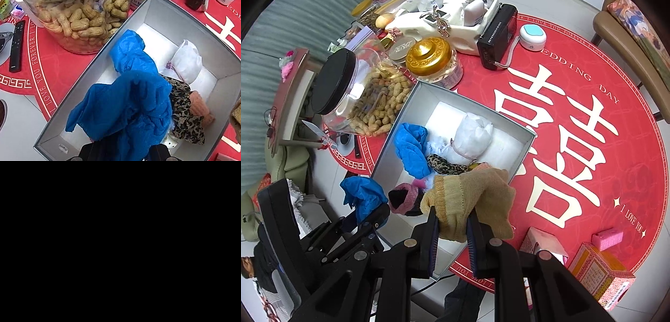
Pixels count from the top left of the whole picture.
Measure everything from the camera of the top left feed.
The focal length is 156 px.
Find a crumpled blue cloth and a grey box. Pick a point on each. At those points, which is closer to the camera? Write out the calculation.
Crumpled blue cloth: at (125, 117), depth: about 8.5 cm
Grey box: at (196, 32), depth: about 22.3 cm
Comparison: 8.5 < 22.3
Answer: crumpled blue cloth
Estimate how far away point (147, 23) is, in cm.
29.1
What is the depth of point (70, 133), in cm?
26.7
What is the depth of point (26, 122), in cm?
68.2
